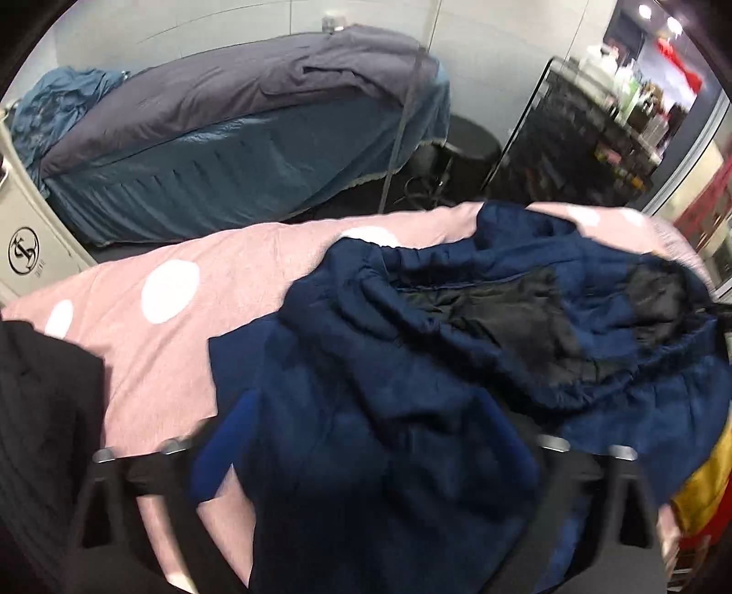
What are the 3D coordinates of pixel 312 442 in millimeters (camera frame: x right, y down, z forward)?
(-31, 82, 153)

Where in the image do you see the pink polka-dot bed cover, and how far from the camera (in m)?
[184,320], 0.217 m

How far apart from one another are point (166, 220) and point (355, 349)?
1.102m

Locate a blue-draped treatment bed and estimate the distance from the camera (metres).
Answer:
(238,150), 0.621 metres

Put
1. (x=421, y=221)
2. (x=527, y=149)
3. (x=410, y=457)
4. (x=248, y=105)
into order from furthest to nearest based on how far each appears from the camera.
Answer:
(x=527, y=149)
(x=248, y=105)
(x=421, y=221)
(x=410, y=457)

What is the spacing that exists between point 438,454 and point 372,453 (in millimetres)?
39

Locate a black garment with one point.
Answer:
(40, 412)

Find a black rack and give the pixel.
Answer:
[585, 137]

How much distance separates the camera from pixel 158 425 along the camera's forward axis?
0.558ft

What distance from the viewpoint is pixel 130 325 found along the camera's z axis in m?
0.206

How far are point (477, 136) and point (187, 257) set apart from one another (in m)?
1.064

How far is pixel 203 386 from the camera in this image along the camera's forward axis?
0.192 metres

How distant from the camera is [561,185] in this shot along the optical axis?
29.18 inches

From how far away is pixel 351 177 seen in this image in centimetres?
77.0

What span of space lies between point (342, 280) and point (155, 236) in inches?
47.24

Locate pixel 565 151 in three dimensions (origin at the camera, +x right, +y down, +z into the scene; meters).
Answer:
(0.703, -0.543, 0.686)

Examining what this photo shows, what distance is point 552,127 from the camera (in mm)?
723

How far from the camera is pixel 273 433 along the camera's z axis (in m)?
0.150

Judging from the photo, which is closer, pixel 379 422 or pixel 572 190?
pixel 379 422

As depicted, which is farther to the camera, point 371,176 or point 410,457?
point 371,176

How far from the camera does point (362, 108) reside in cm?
52.6
